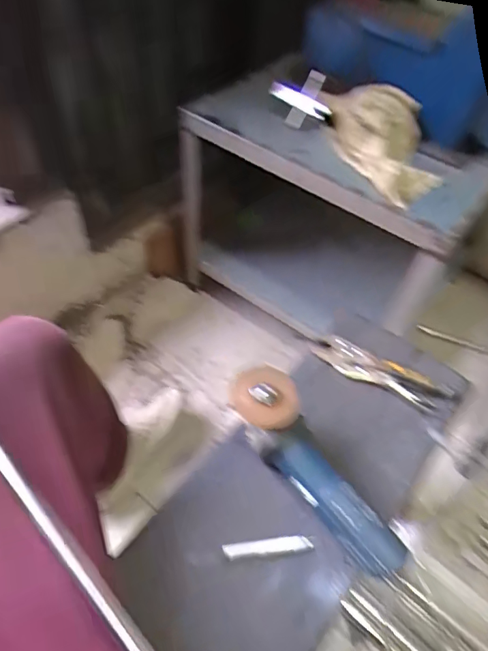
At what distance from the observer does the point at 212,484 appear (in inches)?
24.01

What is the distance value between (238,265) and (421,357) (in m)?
0.607

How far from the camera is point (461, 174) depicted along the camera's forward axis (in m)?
0.854

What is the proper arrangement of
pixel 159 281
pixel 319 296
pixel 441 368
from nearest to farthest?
pixel 441 368 < pixel 319 296 < pixel 159 281

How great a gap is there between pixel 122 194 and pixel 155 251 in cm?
21.8

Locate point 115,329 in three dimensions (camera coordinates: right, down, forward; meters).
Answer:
(-0.340, 0.010, 1.224)

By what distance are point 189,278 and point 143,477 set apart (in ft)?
1.838

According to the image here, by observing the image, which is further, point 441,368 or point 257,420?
point 441,368

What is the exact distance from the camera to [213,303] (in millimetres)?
1317

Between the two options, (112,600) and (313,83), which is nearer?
(112,600)

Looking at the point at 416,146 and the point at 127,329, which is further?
the point at 127,329

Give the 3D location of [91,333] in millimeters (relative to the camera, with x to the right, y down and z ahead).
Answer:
(-390, 20, 1185)

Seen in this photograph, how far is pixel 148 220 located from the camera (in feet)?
3.943

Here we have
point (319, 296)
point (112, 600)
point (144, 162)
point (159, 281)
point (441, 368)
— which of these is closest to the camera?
point (112, 600)

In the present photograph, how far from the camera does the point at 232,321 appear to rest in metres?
1.295

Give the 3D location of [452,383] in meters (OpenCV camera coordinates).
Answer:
(0.344, 0.095, 0.762)

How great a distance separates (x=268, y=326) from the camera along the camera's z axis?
1283 millimetres

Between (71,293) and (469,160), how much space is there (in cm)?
98.5

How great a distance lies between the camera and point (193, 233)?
1.219m

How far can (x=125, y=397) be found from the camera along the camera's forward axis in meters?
1.107

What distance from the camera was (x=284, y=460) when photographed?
0.583 metres

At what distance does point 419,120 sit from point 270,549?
2.488 feet

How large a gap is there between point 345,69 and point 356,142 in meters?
0.188
